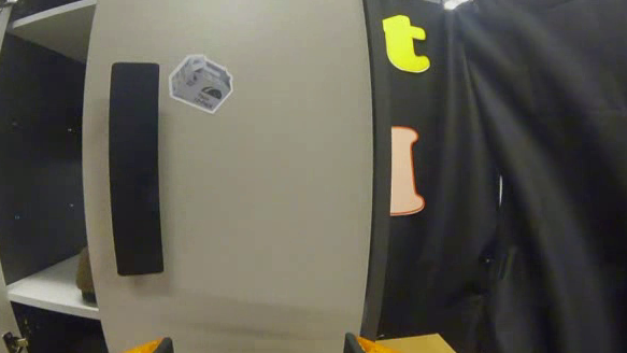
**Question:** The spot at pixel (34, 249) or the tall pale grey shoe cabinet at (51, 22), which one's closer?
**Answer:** The tall pale grey shoe cabinet at (51, 22)

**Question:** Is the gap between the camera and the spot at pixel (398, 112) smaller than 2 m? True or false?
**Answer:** True

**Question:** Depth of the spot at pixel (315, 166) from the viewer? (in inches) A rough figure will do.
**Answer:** Approximately 12 in

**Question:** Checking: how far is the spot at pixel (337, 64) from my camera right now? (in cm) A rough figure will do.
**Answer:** Approximately 30 cm

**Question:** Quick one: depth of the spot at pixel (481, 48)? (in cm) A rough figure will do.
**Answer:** Approximately 108 cm

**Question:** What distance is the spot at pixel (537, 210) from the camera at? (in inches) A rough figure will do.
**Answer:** Approximately 33 in

